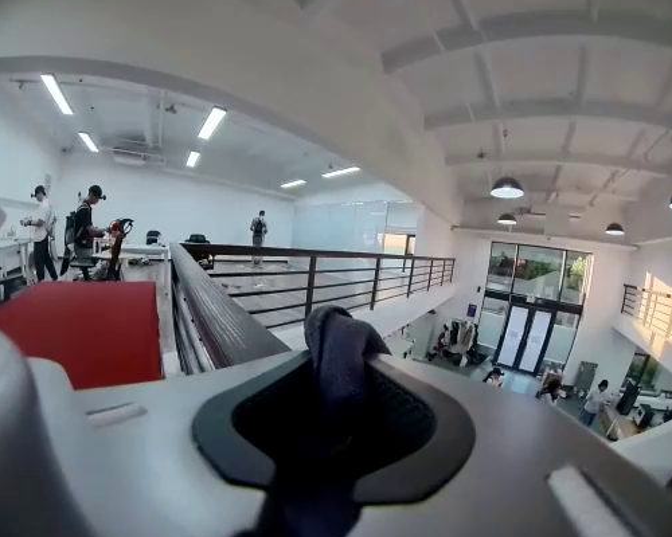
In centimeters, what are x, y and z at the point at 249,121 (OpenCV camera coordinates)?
(-188.2, -314.7, 359.2)

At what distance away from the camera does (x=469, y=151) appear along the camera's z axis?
3565mm

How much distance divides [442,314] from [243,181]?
8182 mm

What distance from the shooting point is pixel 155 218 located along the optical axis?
4.783 m

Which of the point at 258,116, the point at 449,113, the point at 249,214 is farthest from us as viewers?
the point at 249,214

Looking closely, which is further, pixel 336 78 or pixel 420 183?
pixel 420 183

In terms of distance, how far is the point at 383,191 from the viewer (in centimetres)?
515.3

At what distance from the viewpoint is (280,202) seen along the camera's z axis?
7.328 m

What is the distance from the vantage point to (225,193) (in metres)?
6.036

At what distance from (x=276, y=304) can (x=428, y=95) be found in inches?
146.18

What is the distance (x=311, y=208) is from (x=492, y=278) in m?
6.548

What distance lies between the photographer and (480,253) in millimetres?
5861

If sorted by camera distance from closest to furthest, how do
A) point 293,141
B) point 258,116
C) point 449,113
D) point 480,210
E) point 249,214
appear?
point 258,116 < point 449,113 < point 293,141 < point 480,210 < point 249,214

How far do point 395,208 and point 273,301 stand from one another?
426.7 cm

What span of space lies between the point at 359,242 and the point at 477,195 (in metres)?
4.111

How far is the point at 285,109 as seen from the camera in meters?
1.446

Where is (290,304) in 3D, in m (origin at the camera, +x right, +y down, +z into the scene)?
(-0.436, 0.347, 1.942)

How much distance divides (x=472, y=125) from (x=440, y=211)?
2.139 metres

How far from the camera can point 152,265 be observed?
4.678m

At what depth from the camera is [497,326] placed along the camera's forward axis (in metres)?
5.625

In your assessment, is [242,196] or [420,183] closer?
[420,183]

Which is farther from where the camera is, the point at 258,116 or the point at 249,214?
the point at 249,214

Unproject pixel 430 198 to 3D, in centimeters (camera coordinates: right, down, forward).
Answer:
(203.6, -150.7, 398.7)
